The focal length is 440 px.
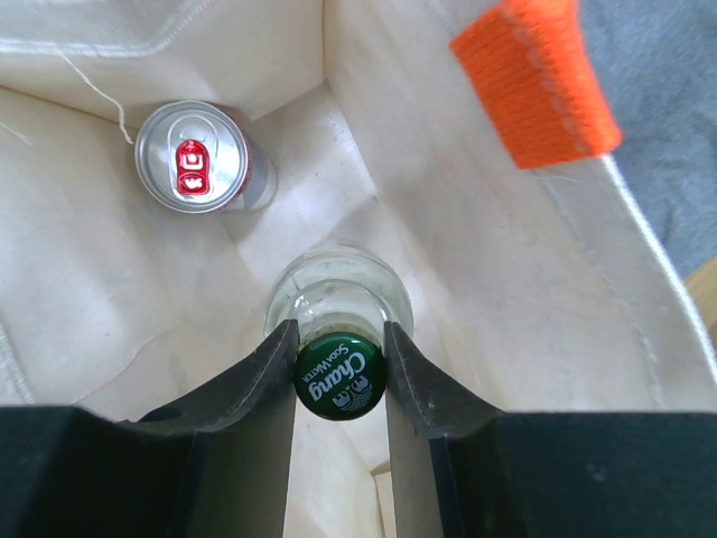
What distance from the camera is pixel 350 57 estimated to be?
21.6 centimetres

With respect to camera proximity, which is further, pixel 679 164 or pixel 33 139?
pixel 679 164

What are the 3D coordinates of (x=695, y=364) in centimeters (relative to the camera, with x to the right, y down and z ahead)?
(8.7, 2.4, 11.3)

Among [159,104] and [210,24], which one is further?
[159,104]

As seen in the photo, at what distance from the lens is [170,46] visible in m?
0.112

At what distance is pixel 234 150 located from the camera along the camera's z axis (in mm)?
207

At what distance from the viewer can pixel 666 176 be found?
0.325 m

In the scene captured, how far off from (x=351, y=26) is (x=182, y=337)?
14.9cm

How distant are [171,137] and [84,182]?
50mm

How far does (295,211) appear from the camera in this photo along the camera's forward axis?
1.116ft

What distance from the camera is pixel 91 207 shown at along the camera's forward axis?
0.534 ft

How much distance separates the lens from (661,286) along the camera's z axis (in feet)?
0.349

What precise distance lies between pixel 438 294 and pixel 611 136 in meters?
0.222

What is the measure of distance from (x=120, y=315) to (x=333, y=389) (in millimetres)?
105

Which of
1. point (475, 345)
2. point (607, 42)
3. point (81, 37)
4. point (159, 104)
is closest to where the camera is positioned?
point (81, 37)

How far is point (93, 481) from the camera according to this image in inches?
1.29

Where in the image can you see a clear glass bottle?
[342, 376]

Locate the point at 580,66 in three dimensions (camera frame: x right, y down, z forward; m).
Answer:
(0.044, -0.042, 0.087)
